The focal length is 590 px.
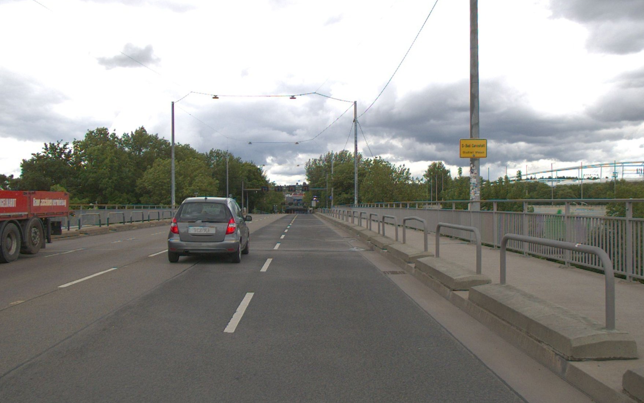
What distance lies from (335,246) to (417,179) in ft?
152

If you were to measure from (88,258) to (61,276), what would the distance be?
3753 millimetres

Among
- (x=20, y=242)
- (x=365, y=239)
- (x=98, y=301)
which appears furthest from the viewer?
(x=365, y=239)

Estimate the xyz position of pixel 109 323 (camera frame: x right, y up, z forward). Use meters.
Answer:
(-2.58, -1.41, 7.17)

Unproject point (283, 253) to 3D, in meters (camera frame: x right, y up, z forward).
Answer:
(-1.11, -1.44, 16.98)

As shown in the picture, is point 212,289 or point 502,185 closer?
point 212,289

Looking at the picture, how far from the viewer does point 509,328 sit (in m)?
6.81

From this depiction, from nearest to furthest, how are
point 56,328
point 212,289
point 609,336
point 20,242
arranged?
point 609,336 < point 56,328 < point 212,289 < point 20,242

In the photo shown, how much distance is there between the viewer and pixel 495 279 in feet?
30.7

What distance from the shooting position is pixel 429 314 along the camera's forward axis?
26.3 feet

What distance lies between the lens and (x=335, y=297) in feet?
30.7

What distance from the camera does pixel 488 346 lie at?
20.8 ft

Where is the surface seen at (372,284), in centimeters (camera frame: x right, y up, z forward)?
(93, -145, 1085)

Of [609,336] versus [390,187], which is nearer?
[609,336]

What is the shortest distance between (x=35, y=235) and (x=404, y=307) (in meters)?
12.2

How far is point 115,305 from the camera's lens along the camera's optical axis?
27.4 ft

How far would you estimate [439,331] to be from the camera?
275 inches

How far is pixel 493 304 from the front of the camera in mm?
7579

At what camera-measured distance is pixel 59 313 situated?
7.85m

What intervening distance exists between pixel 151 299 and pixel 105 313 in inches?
48.1

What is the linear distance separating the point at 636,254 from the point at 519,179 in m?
55.0

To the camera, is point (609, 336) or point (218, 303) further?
point (218, 303)

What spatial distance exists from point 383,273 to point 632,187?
5722 centimetres
